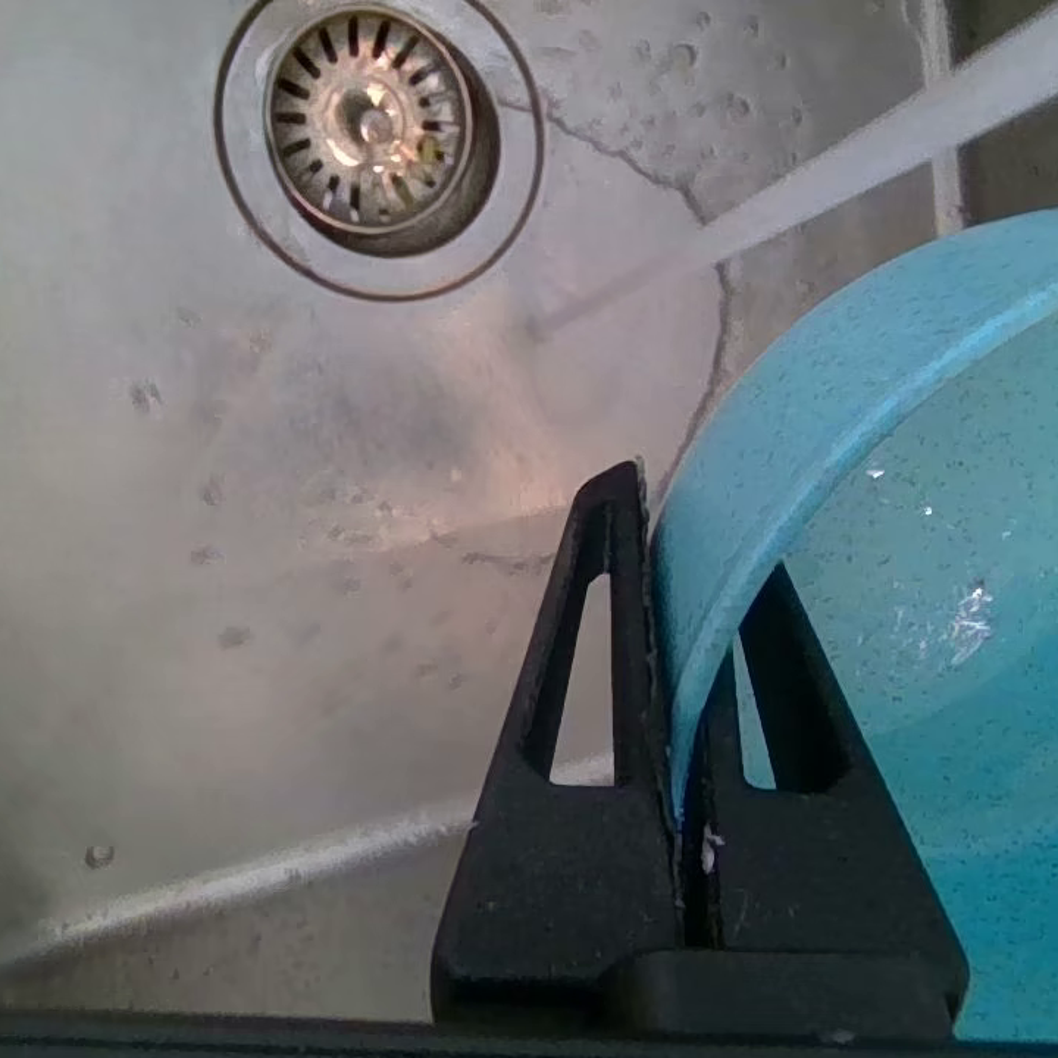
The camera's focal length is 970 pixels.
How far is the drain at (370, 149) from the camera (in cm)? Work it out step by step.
Physical span: about 12.3 cm
Edges: (219, 149), (542, 149)
Span in pixels = 542 - 219 = 323 px
Depth = focal length * physical span / span in pixels = 970 * 12.3 / 323 = 36.9 cm
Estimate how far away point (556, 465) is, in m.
0.41
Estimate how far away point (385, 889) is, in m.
0.39
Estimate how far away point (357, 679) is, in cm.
39.5
